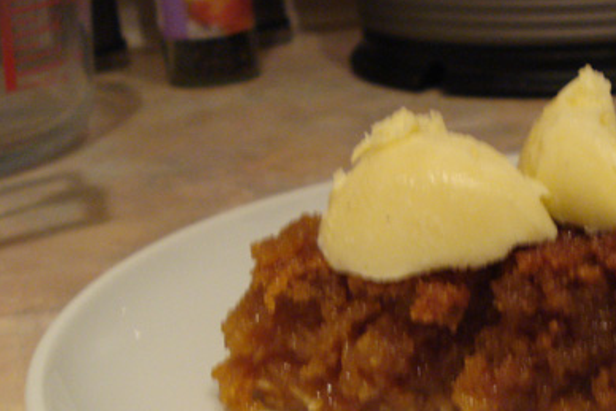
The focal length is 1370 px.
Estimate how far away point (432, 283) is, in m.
0.269
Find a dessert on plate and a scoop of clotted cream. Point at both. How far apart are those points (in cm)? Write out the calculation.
Dessert on plate: pixel (542, 288), depth ≈ 26.8 cm
Scoop of clotted cream: pixel (427, 202), depth ≈ 26.7 cm
Gap across the image ≈ 2.8 cm
Depth gap = 26.8 - 26.7 = 0.1 cm
Distance = sqrt(gap across the image^2 + depth gap^2) = sqrt(2.8^2 + 0.1^2) = 2.8 cm
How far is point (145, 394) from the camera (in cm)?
27.3
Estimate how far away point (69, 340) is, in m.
0.273
